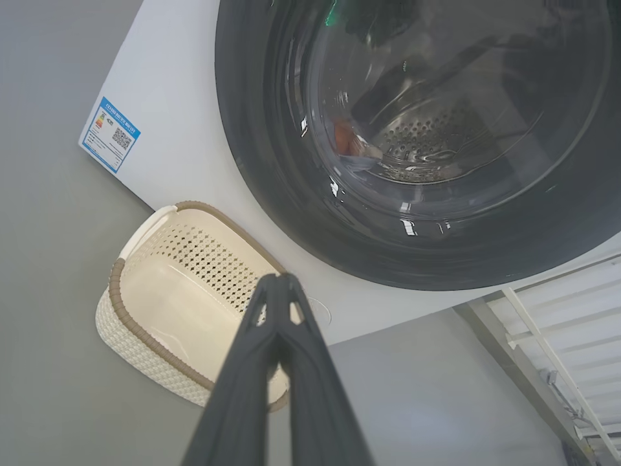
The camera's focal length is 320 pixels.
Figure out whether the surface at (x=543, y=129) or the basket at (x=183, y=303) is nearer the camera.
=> the surface at (x=543, y=129)
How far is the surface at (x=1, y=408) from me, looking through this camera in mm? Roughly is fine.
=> 269 millimeters
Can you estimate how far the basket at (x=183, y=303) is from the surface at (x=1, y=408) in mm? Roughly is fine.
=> 239 millimeters
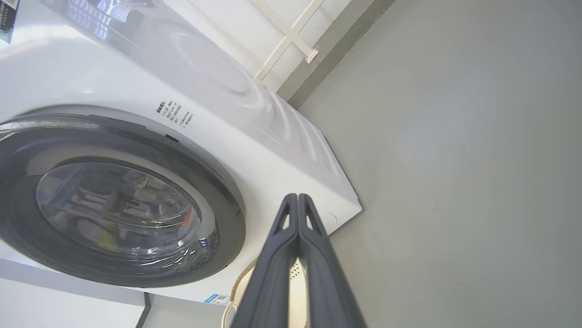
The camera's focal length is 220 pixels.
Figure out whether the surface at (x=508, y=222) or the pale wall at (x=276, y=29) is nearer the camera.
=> the surface at (x=508, y=222)
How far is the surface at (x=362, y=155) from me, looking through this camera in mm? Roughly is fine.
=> 618 millimeters
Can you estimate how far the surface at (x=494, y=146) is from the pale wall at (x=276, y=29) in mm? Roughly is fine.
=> 921 millimeters
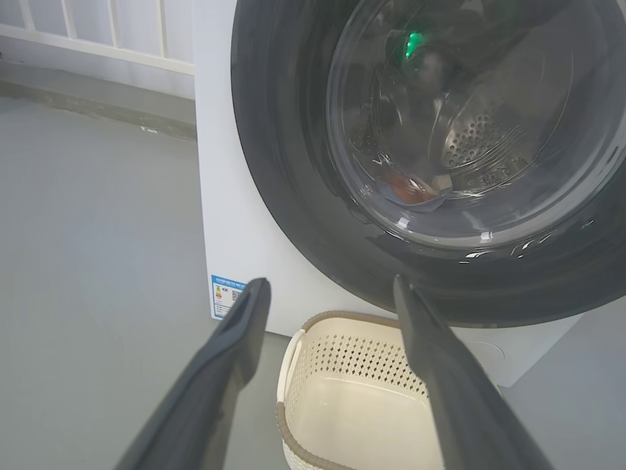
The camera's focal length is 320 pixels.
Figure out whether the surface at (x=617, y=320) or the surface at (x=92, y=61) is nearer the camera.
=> the surface at (x=617, y=320)
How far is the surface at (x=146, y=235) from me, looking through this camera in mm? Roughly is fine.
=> 719 millimeters
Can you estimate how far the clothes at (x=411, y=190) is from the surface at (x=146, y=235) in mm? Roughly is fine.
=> 583 millimeters
